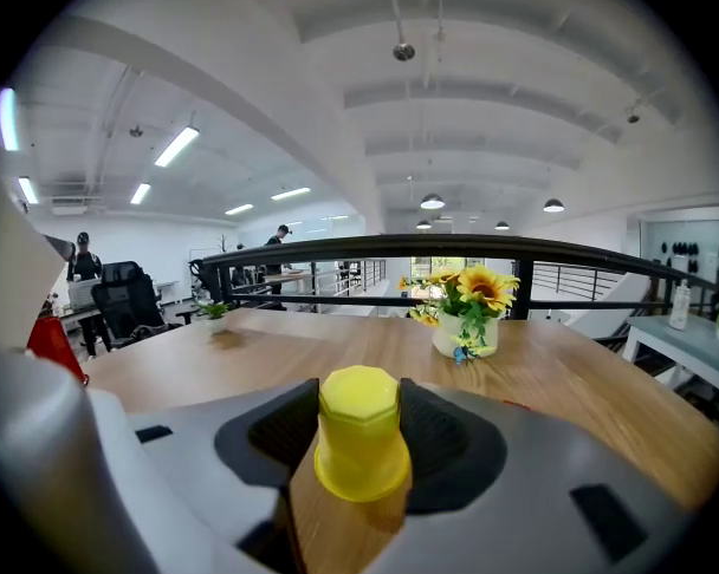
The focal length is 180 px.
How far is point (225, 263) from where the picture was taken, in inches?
Its depth is about 33.2 inches.

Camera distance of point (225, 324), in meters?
0.429 meters from the camera.

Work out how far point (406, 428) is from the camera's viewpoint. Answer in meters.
The camera is 0.081 meters from point (406, 428).

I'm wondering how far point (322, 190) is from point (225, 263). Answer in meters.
I'd say 4.737 meters.

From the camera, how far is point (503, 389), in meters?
Its depth is about 0.188 meters.

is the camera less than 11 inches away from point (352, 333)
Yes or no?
no

